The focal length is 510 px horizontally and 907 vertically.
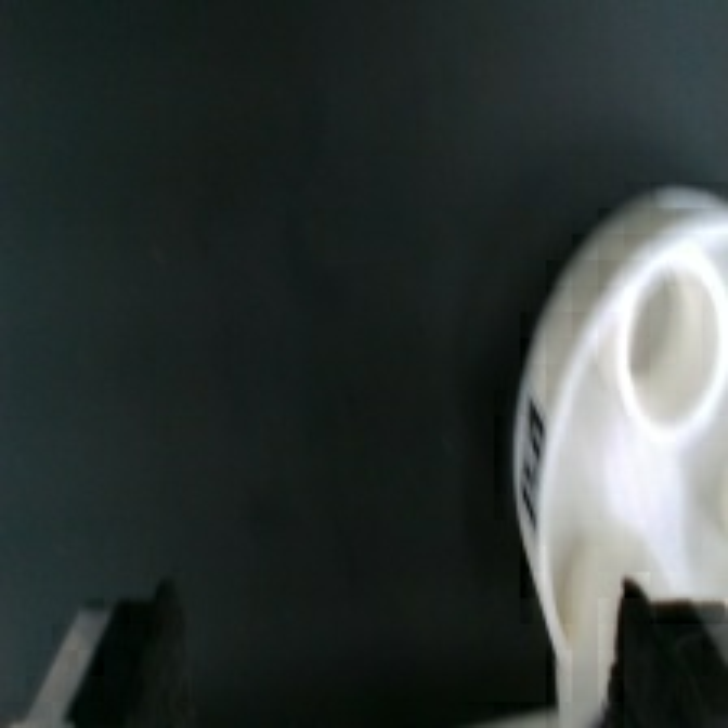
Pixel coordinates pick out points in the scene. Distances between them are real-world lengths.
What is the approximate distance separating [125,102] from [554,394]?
151mm

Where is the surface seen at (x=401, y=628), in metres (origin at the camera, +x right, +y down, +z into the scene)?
(0.012, 0.059, 0.197)

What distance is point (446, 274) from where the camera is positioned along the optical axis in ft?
0.579

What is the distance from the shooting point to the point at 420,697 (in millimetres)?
201

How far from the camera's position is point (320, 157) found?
0.171 metres

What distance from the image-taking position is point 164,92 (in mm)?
170

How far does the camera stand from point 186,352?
0.183m

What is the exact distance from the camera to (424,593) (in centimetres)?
19.5

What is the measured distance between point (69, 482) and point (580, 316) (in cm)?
18.4

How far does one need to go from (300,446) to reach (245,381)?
0.078ft

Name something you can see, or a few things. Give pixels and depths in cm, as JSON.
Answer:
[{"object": "seat", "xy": [645, 391], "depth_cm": 17.4}]

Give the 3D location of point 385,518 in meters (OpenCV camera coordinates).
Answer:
(0.006, 0.034, 0.190)

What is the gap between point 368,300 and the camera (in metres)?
0.178

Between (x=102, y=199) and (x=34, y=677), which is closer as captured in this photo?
(x=102, y=199)

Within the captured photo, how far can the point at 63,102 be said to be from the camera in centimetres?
17.2

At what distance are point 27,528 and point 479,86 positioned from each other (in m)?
0.188

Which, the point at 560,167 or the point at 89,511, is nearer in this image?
the point at 560,167
